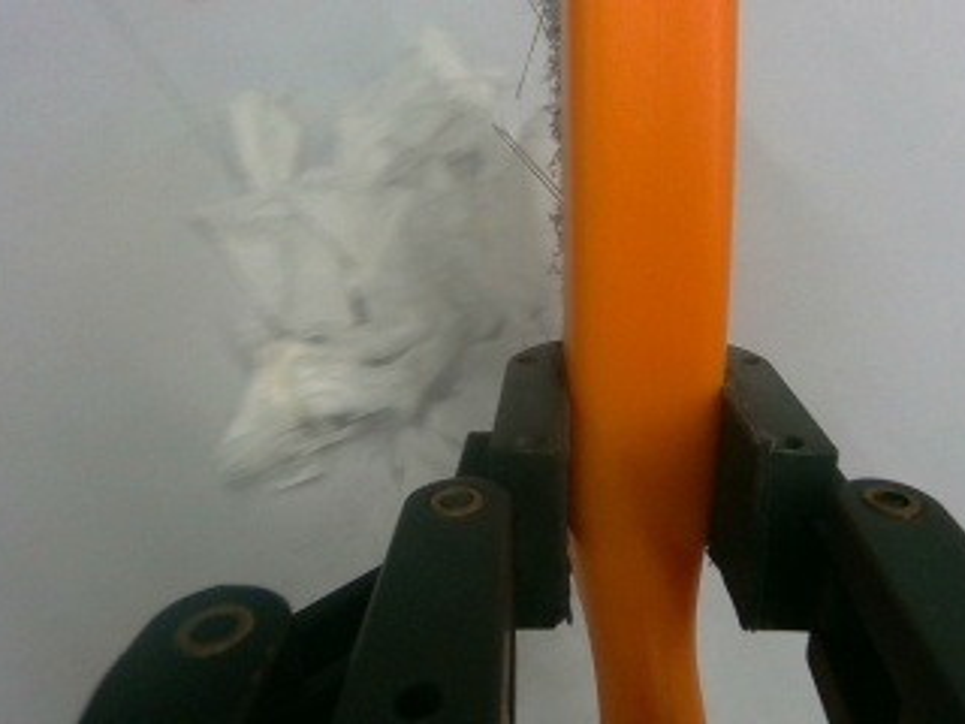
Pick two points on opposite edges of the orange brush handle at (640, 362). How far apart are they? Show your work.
True span ≈ 2.1 cm
Endpoints: (568, 362), (722, 362)
Span in the image = 722 − 568 = 154 px
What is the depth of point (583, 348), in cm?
8.9
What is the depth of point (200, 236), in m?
0.183
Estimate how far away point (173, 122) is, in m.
0.192
